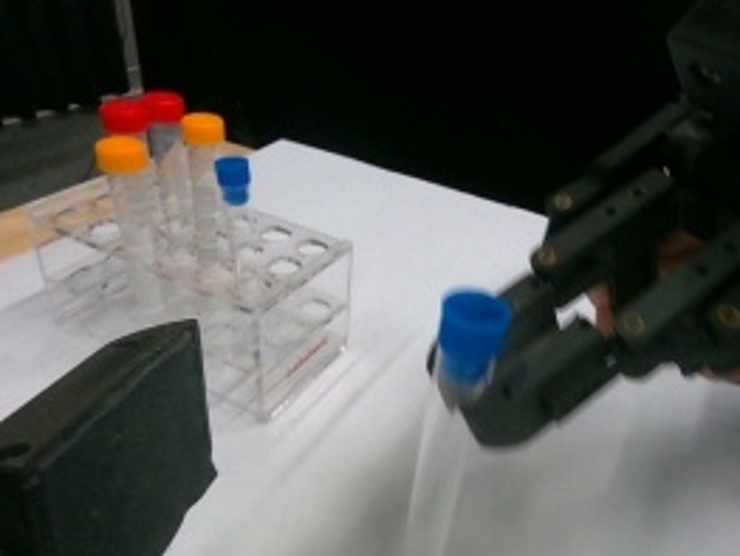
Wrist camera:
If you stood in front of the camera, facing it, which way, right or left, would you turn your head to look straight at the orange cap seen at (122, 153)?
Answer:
right
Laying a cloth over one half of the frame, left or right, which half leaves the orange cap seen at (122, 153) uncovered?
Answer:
right
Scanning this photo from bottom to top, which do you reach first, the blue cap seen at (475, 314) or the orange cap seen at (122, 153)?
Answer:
the blue cap
